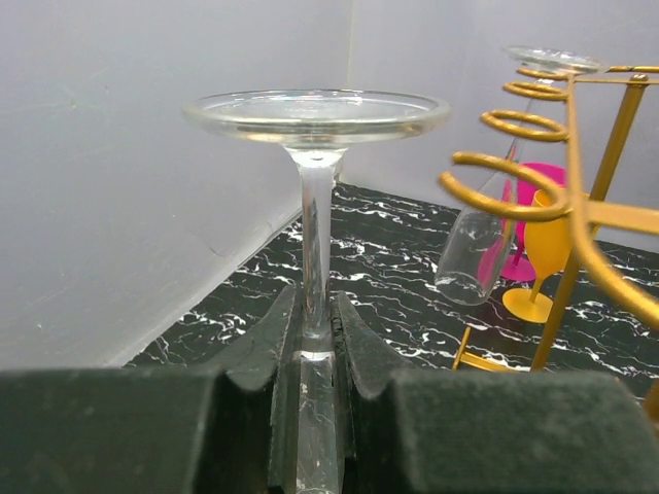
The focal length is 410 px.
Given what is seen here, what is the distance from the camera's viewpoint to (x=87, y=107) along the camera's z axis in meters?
0.392

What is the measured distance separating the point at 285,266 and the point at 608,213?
56.4 centimetres

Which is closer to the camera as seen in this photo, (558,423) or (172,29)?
(558,423)

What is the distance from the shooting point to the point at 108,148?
42.2cm

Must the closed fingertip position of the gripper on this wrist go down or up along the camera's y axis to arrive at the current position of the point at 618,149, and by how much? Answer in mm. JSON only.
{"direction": "up", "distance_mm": 89}

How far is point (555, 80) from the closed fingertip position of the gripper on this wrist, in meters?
0.238

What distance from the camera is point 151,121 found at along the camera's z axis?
0.463 metres

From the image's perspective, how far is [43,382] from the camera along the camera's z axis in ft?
0.111

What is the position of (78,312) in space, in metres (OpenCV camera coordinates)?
(-0.260, 0.067, 0.429)

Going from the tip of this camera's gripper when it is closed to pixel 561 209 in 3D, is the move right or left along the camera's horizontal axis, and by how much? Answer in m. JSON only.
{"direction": "right", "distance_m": 0.062}

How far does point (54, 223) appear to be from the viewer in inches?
15.23

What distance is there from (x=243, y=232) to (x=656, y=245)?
2.398ft

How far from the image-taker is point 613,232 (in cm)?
73.5

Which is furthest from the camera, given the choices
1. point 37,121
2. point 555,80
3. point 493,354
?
point 493,354

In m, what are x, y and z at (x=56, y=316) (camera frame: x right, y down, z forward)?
(-0.271, 0.068, 0.408)

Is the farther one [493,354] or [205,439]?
[493,354]

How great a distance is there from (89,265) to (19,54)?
20.4cm

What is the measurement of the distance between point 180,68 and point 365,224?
0.418 m

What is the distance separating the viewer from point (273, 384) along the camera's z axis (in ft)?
0.229

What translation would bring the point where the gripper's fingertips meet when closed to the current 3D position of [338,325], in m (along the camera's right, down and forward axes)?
(0.006, 0.002, -0.040)

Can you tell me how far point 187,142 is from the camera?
0.519 meters

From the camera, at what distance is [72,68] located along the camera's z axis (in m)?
0.371

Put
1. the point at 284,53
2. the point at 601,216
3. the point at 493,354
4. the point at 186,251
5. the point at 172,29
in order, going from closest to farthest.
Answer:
the point at 601,216 → the point at 172,29 → the point at 493,354 → the point at 186,251 → the point at 284,53

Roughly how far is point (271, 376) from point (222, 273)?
0.563 meters

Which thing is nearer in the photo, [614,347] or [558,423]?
[558,423]

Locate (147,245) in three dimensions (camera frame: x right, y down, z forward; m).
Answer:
(-0.214, -0.005, 0.494)

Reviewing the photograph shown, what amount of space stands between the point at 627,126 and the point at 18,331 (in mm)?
533
